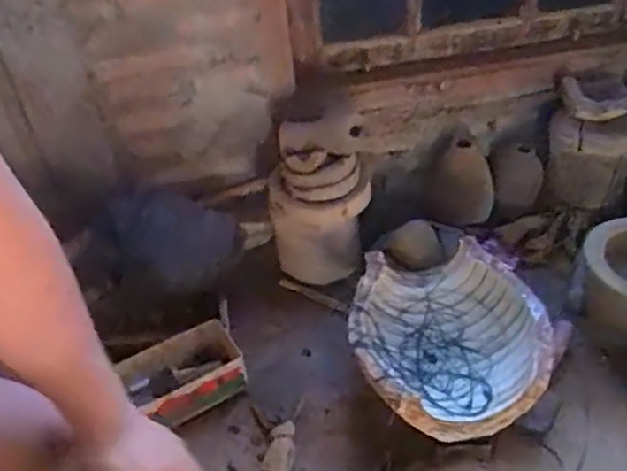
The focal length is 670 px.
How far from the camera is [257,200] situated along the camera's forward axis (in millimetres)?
1521

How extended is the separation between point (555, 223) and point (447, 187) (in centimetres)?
23.9

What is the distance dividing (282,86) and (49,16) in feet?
1.453

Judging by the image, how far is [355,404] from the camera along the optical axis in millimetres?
1161

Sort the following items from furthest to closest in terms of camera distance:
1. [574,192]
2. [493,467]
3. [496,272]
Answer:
[574,192]
[496,272]
[493,467]

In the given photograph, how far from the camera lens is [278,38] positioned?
129.8 centimetres

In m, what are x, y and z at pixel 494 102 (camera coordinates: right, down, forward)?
(0.379, -0.278, 1.401)

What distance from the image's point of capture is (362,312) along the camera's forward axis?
3.788 feet

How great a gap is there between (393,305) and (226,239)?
1.177 feet

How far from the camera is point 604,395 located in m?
1.124

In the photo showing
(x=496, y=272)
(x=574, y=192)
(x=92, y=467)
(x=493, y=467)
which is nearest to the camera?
(x=92, y=467)

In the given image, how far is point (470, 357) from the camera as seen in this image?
120.8cm

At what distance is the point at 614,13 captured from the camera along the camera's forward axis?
4.363 ft

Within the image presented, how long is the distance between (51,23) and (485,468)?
107.6cm

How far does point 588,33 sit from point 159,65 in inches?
34.33

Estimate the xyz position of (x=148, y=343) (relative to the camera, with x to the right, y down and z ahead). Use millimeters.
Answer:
(-325, 211, 1323)

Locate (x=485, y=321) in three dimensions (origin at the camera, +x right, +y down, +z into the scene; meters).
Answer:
(0.312, 0.157, 1.219)

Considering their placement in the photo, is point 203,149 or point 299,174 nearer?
point 299,174

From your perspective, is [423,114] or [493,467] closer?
[493,467]

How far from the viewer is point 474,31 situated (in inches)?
53.78

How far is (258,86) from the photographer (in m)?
1.337

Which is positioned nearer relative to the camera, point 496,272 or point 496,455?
point 496,455

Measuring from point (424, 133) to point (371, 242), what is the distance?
26.7 cm
